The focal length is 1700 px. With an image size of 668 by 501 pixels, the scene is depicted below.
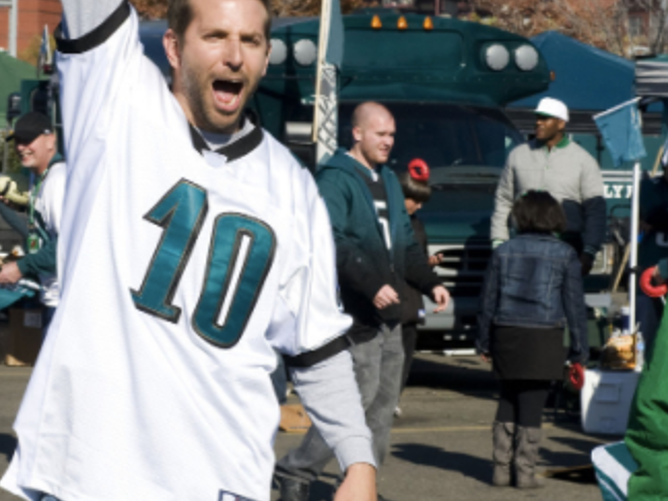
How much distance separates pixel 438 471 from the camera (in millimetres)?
10771

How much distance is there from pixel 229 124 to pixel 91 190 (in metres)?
0.32

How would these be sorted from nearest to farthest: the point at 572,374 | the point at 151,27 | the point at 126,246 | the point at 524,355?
1. the point at 126,246
2. the point at 524,355
3. the point at 572,374
4. the point at 151,27

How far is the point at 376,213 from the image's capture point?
30.0 feet

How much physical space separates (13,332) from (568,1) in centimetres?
3800

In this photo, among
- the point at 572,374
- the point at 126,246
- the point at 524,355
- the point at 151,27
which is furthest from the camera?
the point at 151,27

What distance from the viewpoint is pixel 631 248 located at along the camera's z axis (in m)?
13.4

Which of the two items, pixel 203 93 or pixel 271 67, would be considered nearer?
pixel 203 93

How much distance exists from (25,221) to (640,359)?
5.96 meters

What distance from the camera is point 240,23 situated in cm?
348

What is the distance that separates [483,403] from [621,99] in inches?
189

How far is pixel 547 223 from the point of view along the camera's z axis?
1031cm

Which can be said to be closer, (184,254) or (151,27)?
(184,254)

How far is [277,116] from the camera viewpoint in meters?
14.2

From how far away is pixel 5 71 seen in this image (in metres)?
26.2

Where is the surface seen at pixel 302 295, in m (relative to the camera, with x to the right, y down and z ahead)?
(-0.07, 0.10, 3.61)

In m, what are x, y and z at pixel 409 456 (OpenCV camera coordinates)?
(0.49, 1.35, 11.27)

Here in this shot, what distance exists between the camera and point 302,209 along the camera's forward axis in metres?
3.63

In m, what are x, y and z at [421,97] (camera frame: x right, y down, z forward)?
(0.76, -1.33, 14.78)

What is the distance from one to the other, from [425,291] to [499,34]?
17.3ft

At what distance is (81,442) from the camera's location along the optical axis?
3339 millimetres

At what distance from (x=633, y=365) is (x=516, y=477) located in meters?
2.49

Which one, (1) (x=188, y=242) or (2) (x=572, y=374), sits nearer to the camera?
(1) (x=188, y=242)
